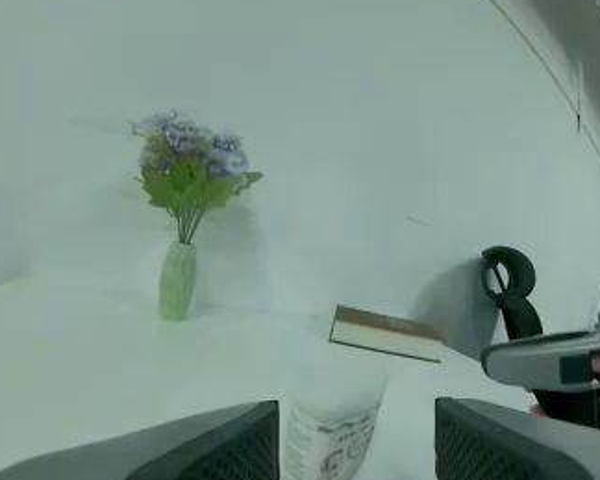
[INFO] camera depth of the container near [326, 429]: 144 millimeters
